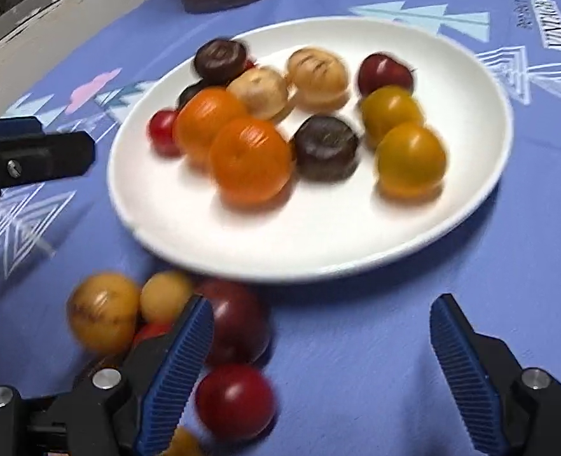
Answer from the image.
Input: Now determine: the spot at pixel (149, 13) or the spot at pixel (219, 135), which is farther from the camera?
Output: the spot at pixel (149, 13)
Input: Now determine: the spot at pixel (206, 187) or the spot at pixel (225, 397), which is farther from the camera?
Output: the spot at pixel (206, 187)
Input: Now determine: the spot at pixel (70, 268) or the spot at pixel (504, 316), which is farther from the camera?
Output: the spot at pixel (70, 268)
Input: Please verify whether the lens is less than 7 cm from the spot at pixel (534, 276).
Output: nope
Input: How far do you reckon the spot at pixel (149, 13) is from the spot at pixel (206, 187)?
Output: around 48.1 cm
